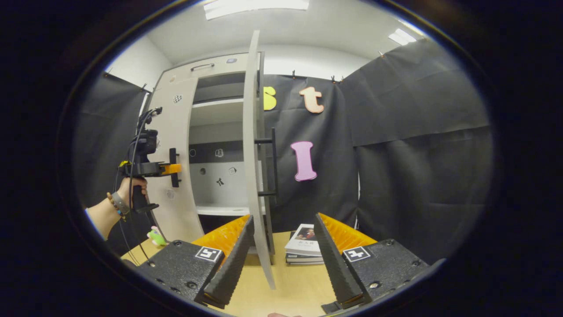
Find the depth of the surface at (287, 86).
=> ~106 centimetres
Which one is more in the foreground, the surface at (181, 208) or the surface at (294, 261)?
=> the surface at (181, 208)
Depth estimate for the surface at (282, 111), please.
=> ~104 centimetres
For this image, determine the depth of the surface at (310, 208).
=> ~102 centimetres
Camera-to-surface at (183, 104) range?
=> ~40 centimetres
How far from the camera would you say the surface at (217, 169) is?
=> ~71 centimetres
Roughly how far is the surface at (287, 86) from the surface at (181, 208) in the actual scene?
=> ~121 centimetres
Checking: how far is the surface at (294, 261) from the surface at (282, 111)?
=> ~111 centimetres
